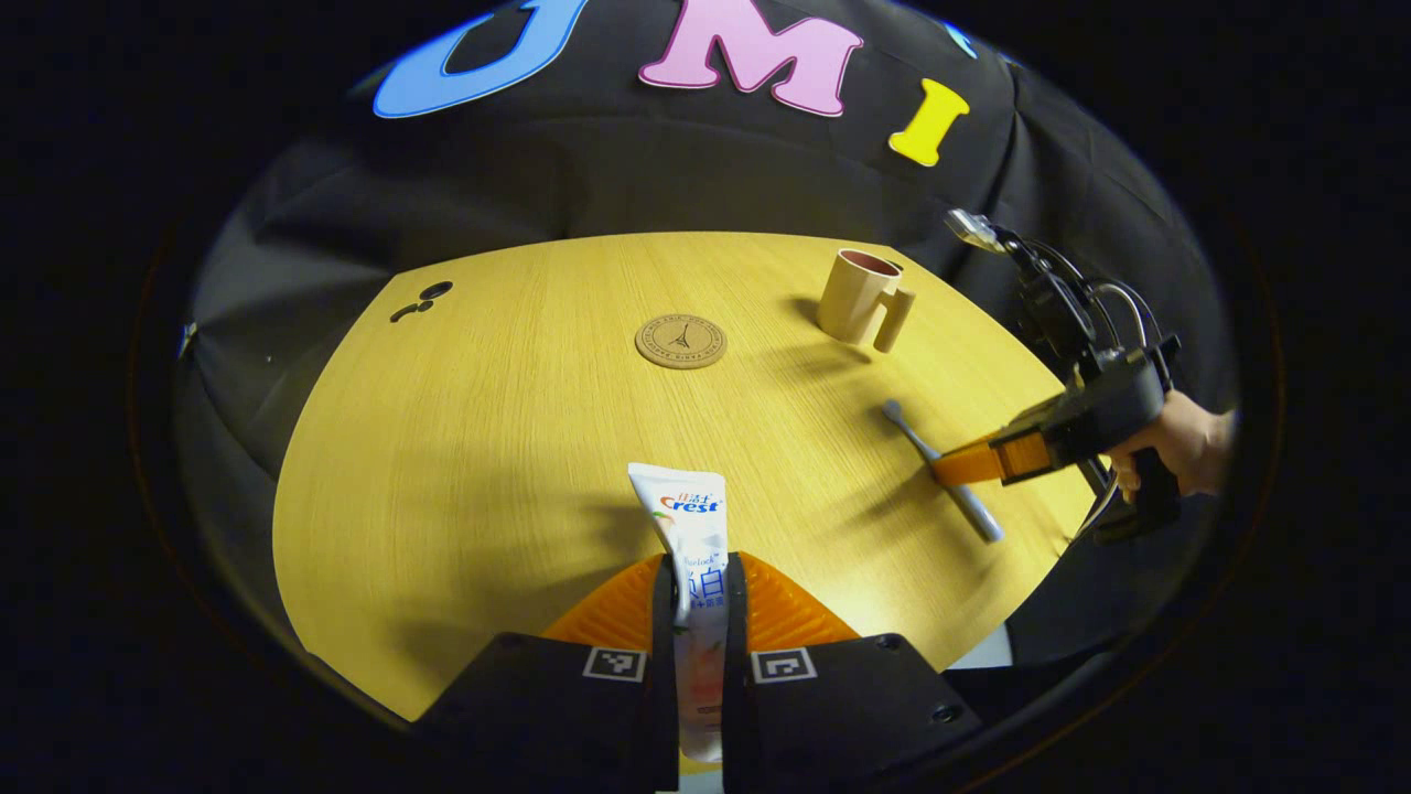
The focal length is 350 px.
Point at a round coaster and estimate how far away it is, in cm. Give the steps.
Pixel: (678, 338)
Endpoints: (636, 341), (725, 341)
Size in pixels = 725 - 636 = 89 px
Actual size: about 8.8 cm
Depth = focal length * actual size / size in pixels = 350 * 8.8 / 89 = 34.6 cm
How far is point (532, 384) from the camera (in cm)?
28.0
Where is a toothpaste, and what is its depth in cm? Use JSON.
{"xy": [684, 494], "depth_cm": 14.1}
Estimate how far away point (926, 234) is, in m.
0.67
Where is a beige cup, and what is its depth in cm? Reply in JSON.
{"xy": [864, 277], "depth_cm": 31.3}
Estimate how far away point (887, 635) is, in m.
0.06
